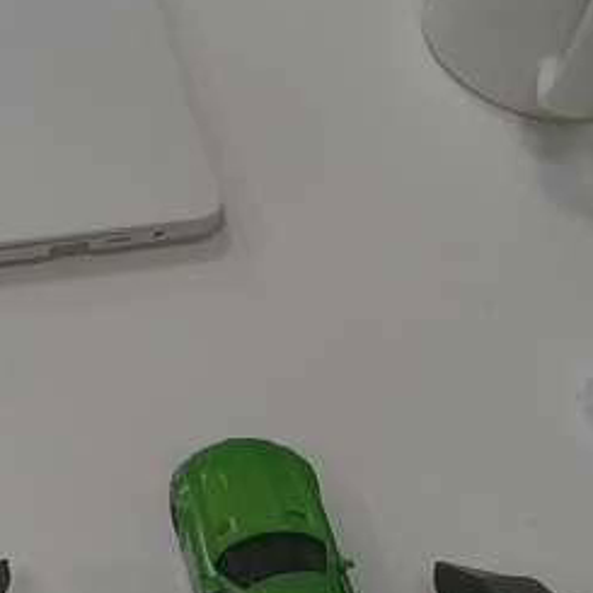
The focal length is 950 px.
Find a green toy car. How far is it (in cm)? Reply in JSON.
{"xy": [255, 538], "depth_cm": 22.9}
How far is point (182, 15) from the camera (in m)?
0.35
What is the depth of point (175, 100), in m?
0.32
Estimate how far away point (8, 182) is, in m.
0.29
